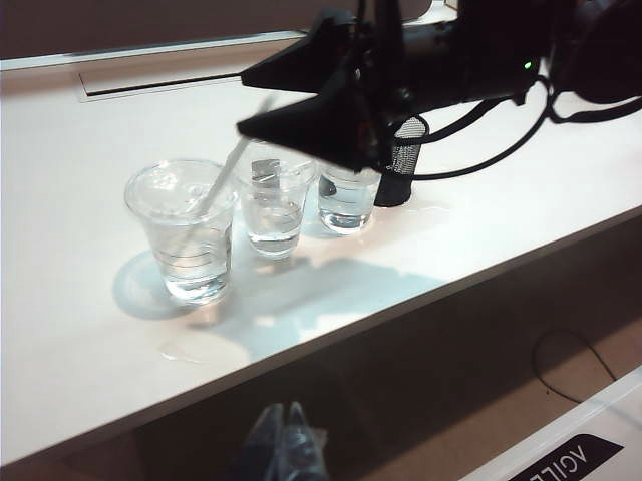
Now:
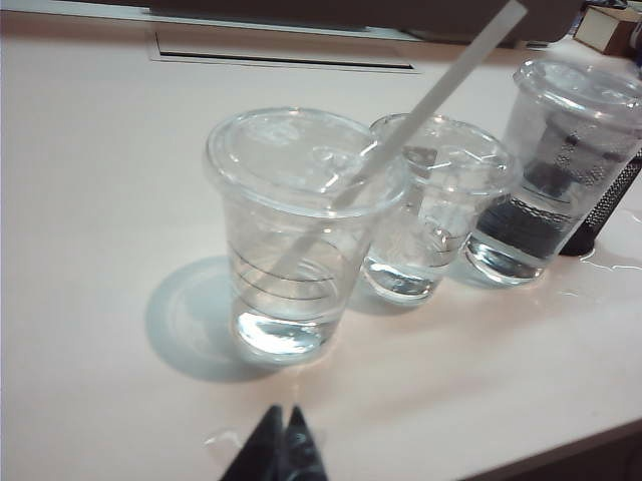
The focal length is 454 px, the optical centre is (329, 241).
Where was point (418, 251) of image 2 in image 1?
[271, 225]
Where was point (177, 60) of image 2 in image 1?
[100, 99]
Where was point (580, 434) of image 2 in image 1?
[373, 312]
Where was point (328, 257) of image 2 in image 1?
[202, 241]
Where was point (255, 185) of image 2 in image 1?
[153, 214]
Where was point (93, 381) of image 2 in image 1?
[90, 330]
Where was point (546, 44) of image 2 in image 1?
[417, 17]
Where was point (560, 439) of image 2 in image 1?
[361, 316]
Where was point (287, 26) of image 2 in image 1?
[187, 45]
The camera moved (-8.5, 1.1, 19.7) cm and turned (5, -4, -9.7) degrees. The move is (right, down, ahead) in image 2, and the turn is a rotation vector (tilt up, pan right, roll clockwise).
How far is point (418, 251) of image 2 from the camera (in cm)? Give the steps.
Match in image 1: (271, 225)
Lens distortion: small
Without the rotation = (271, 225) rotated by (-5, 4, 9.7) degrees = (303, 258)
Disparity in x = 303 - 418 = -115 px
Pixels from centre = 303 - 329 = -26 px
Depth = (focal length * move right - pixels from centre * move ahead) / disparity = (454 * (-8.5) - (-26) * 19.7) / (-115) = (-3859 - (-512.2)) / (-115) = -3346.8 / (-115) = 29.1 cm
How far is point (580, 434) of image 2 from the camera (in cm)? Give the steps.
Match in image 1: (373, 312)
Lens distortion: small
Without the rotation = (373, 312) rotated by (-5, 4, 9.7) degrees = (390, 363)
Disparity in x = 390 - 580 = -190 px
Pixels from centre = 390 - 329 = 61 px
Depth = (focal length * move right - pixels from centre * move ahead) / disparity = (454 * (-8.5) - 61 * 19.7) / (-190) = (-3859 - 1201.7) / (-190) = -5060.7 / (-190) = 26.6 cm
